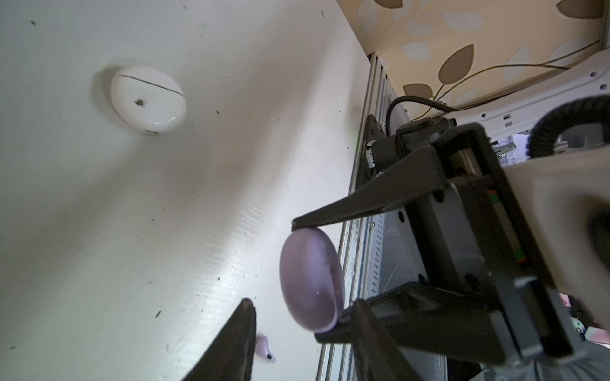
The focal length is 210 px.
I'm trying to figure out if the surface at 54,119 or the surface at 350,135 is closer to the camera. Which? The surface at 54,119.
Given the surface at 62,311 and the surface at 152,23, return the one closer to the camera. The surface at 62,311.
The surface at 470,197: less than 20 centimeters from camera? Yes.
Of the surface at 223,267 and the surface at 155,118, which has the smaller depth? The surface at 155,118.
